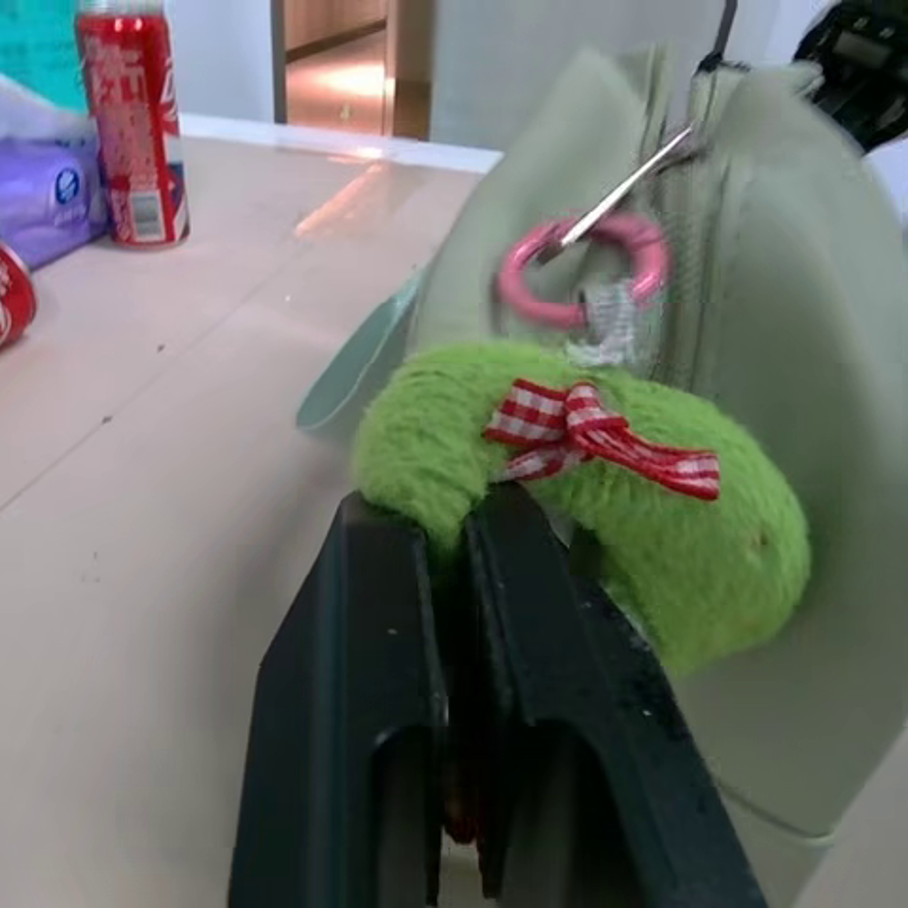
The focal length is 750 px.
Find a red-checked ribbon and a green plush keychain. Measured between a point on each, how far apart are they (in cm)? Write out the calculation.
Red-checked ribbon: at (560, 426), depth: about 8.4 cm
Green plush keychain: at (695, 521), depth: about 8.2 cm
Difference in the image plane: about 1.8 cm
Depth difference = 8.4 - 8.2 = 0.2 cm
Straight-line distance = sqrt(difference in the image plane^2 + depth difference^2) = sqrt(1.8^2 + 0.2^2) = 1.8 cm
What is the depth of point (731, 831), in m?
0.053
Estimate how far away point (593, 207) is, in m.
0.124
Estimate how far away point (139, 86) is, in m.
0.440
